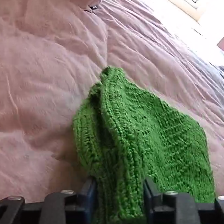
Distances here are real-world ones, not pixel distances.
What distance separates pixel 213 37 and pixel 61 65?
223.9 centimetres

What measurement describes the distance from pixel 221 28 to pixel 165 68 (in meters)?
1.898

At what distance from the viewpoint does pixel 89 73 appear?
45.4 cm

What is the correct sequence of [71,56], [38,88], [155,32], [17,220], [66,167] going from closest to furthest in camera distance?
[17,220]
[66,167]
[38,88]
[71,56]
[155,32]

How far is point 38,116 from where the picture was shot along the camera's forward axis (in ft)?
0.922

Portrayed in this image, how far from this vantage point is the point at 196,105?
2.137 ft

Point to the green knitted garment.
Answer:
[137, 140]

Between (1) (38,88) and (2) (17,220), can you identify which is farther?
(1) (38,88)

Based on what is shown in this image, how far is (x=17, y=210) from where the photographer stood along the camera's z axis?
8.2 cm

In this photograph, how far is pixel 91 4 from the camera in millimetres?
711

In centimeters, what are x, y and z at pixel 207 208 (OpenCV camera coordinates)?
(4.0, 3.9, 8.9)

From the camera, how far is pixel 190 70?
0.830 meters

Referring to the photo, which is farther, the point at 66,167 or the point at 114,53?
the point at 114,53

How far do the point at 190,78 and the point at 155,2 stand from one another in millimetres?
822

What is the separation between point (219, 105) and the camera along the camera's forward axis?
2.438 ft

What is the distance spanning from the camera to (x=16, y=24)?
45.2 centimetres

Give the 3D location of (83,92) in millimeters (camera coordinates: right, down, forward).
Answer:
(-46, -31, 387)

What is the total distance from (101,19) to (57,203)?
687mm
